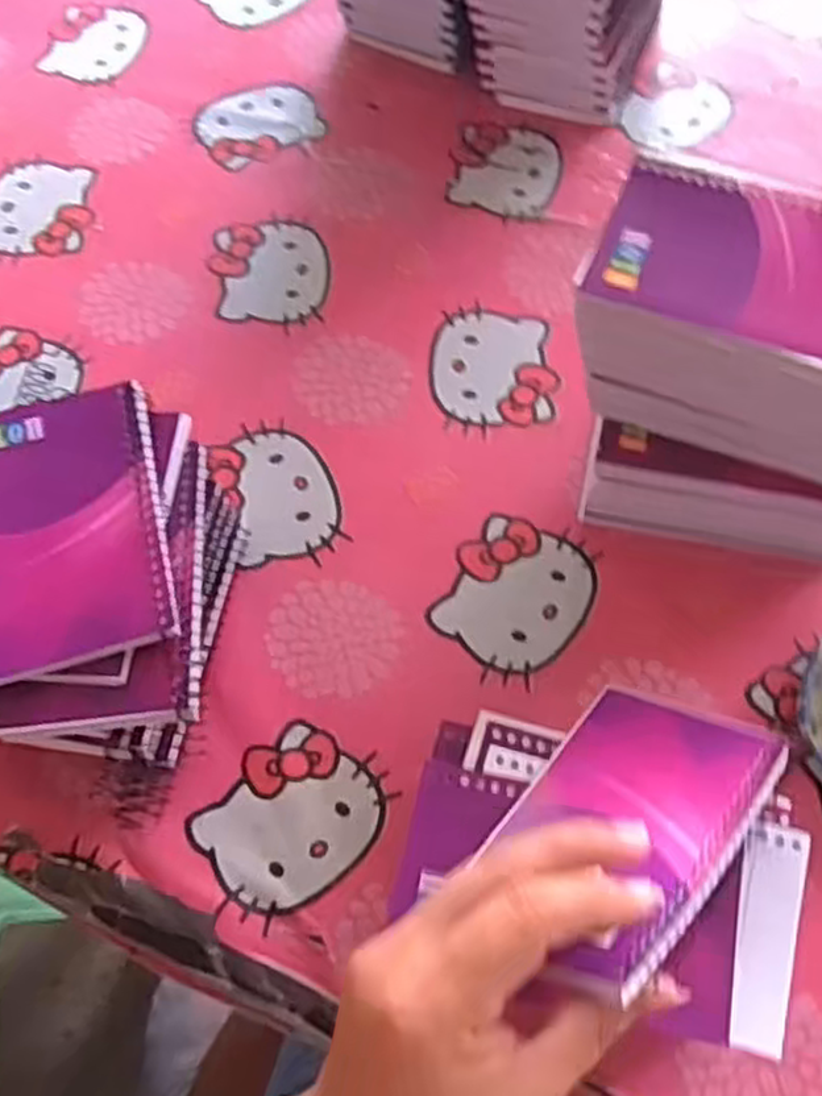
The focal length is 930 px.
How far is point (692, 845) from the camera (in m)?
0.332
